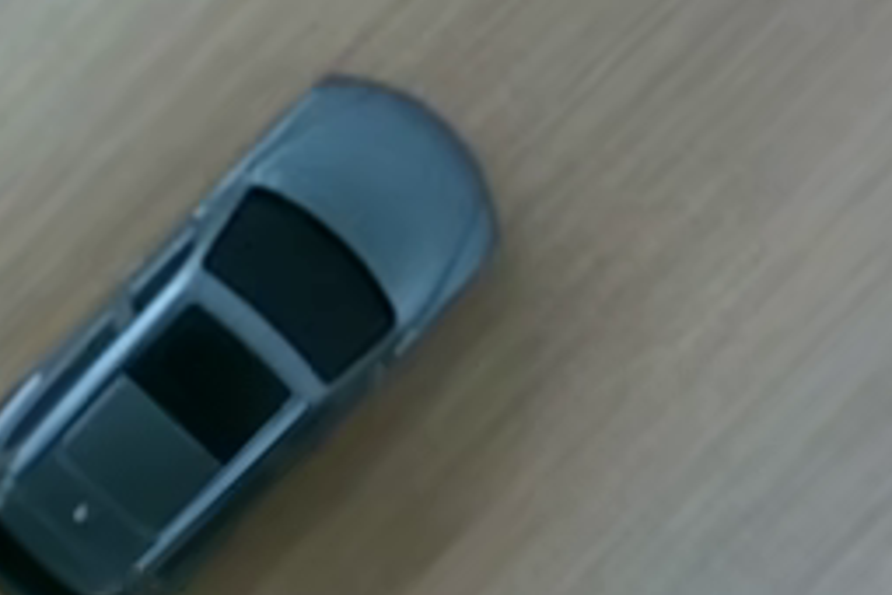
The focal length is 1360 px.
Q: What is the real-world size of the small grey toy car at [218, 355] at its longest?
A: 64 millimeters
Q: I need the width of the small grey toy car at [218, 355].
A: 24 millimeters
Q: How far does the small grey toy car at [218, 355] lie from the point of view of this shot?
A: 131 millimeters
